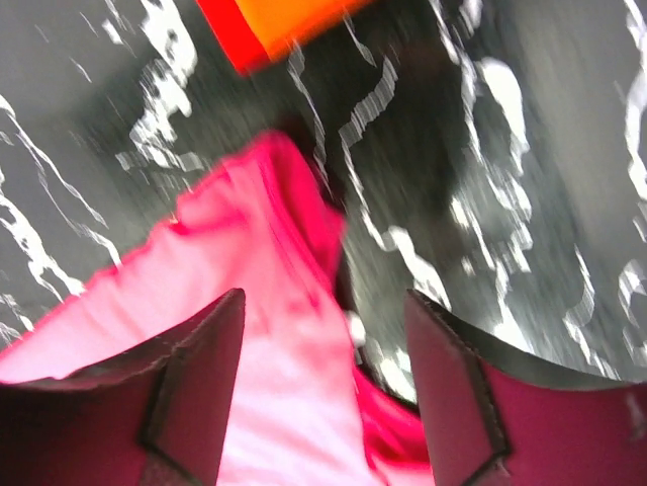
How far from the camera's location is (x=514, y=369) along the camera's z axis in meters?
0.076

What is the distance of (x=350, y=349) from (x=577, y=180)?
133 millimetres

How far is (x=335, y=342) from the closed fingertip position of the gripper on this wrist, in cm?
7.0

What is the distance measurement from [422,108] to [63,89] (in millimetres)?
148

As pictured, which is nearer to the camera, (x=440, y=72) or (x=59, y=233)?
(x=440, y=72)

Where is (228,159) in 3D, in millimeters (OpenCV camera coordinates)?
(-42, -37, 169)

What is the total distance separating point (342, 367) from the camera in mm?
219

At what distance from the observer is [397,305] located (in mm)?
195

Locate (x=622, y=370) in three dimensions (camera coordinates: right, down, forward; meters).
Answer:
(0.147, 0.061, 0.195)

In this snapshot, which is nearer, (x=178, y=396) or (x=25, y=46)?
(x=178, y=396)

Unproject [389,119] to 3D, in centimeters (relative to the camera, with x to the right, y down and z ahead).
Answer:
(2.4, -4.9, 15.1)

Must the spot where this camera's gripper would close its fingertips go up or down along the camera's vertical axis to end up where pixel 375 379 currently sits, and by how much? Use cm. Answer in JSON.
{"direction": "down", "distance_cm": 5.5}

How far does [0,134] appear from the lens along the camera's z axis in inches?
7.04

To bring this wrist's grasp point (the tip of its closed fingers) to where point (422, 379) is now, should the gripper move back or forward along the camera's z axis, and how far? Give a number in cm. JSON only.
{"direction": "back", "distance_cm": 2.6}

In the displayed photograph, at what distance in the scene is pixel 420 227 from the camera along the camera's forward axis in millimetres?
172

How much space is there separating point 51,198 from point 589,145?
0.239 m

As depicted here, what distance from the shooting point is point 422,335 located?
12.4 cm

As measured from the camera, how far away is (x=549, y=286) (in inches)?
6.97

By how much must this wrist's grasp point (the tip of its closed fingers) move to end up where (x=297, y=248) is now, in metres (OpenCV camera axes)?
(-0.012, -0.019, 0.030)

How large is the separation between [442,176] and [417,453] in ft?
0.556

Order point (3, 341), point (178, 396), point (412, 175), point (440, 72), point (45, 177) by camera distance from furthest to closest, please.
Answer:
point (3, 341) > point (45, 177) > point (412, 175) > point (440, 72) > point (178, 396)

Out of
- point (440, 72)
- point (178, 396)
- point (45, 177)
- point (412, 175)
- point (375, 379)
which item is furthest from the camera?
point (375, 379)

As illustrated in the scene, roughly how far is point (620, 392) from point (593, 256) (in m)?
0.149

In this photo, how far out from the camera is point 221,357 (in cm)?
11.8

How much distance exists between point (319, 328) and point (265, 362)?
4.6cm

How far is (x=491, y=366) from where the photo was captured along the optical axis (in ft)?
0.258

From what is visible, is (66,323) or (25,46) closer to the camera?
(25,46)
